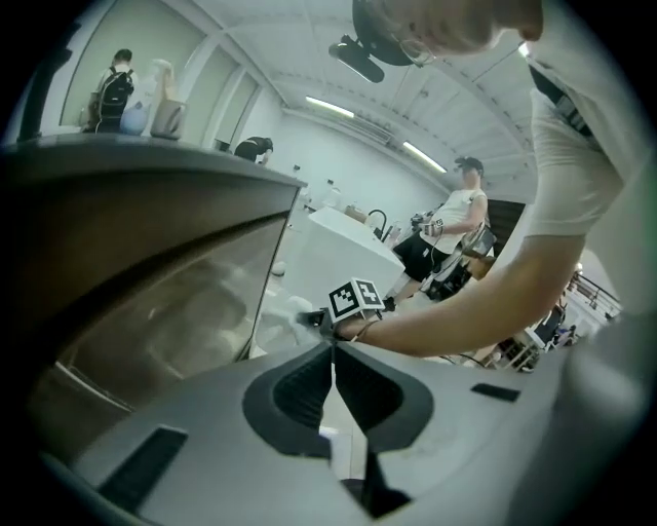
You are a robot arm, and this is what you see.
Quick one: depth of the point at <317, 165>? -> Estimated at 4.124 meters.
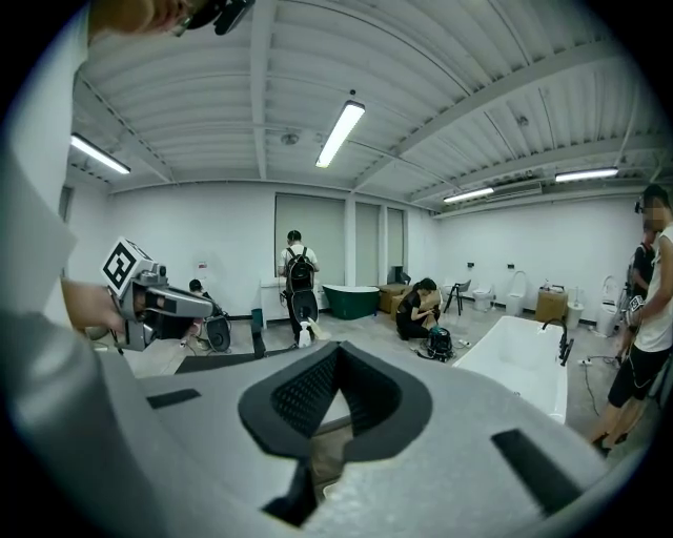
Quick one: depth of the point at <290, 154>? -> Estimated at 2.320 meters.
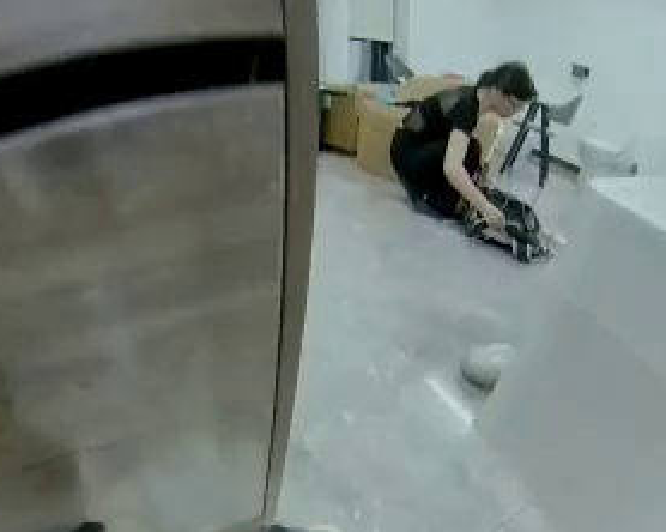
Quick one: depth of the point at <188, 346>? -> Estimated at 0.214 meters.
